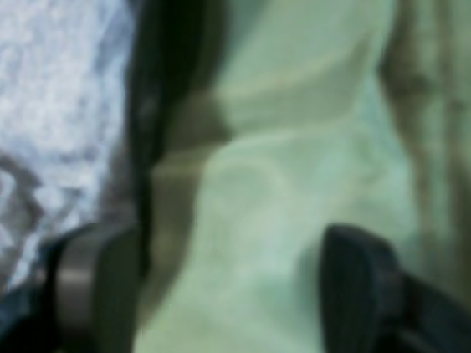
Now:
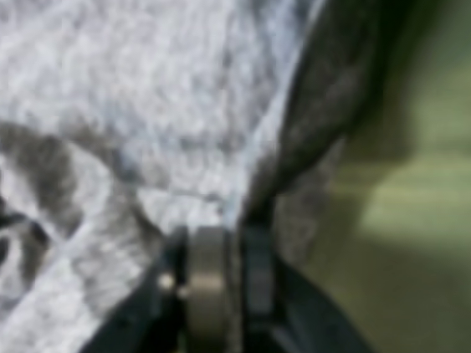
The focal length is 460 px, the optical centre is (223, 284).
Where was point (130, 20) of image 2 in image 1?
[32, 85]
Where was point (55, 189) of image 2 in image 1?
out of view
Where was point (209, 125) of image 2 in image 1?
[76, 144]
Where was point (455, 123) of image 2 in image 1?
[216, 120]
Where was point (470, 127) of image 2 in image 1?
[224, 121]
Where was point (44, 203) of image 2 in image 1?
out of view
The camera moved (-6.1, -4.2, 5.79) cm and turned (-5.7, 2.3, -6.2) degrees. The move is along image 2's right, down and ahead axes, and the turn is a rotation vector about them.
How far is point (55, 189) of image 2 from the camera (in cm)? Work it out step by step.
In image 1: out of view, so can't triangulate
Depth by eye ≈ 13.8 cm
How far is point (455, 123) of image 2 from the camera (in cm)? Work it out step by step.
In image 1: (216, 120)
Lens distortion: small
With the camera's turn undone = (216, 120) rotated by (5.7, -2.3, 6.2) degrees = (218, 65)
Disparity in x = 218 − 455 = -237 px
Pixels from centre = 218 − 223 = -5 px
Depth = (focal length × move right − pixels from centre × move ahead) ÷ disparity = (460 × (-6.1) − (-5) × 5.79) ÷ (-237) = (-2806 − (-28.95)) ÷ (-237) = -2777.05 ÷ (-237) = 11.7 cm
